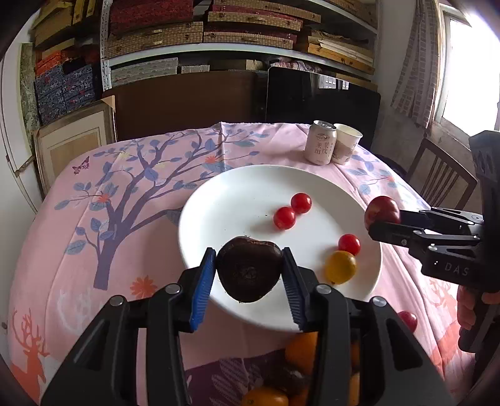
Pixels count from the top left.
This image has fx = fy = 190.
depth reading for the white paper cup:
38 centimeters
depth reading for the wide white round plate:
29 centimeters
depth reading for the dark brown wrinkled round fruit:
11 centimeters
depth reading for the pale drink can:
37 centimeters
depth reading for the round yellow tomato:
18 centimeters
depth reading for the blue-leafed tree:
30 centimeters
